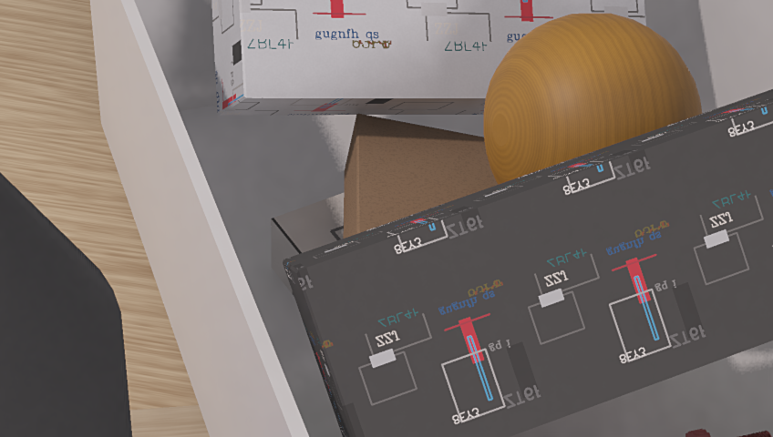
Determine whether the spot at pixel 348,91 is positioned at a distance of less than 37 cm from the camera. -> no
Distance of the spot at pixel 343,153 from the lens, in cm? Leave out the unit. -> 79.7
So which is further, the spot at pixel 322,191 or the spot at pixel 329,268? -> spot at pixel 322,191
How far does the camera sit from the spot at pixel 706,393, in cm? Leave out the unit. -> 69.4
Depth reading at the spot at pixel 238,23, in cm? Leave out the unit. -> 68.0
